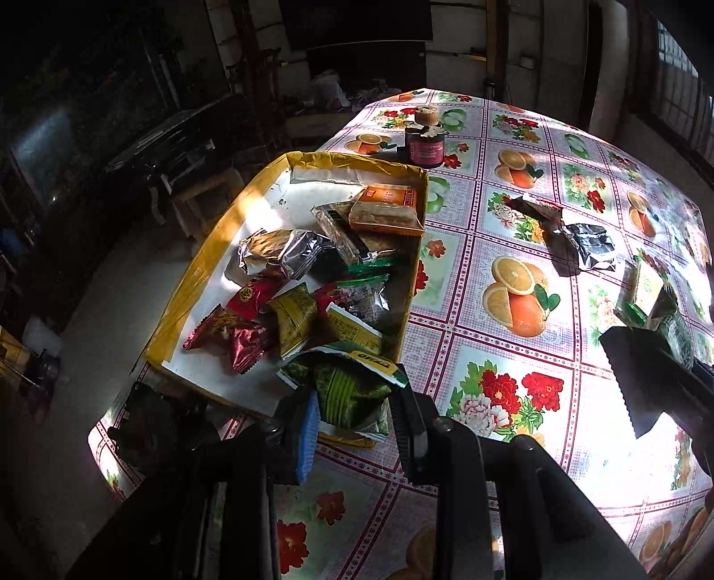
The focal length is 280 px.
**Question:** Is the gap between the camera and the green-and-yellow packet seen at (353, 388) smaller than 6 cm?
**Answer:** No.

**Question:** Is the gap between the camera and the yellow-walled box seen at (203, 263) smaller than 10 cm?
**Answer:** No.

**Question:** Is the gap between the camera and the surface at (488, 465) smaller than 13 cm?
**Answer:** Yes.

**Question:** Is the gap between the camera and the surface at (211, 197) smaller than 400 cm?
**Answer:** Yes.

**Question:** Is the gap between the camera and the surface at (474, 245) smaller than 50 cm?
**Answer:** Yes.

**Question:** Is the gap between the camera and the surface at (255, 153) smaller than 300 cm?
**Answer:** Yes.

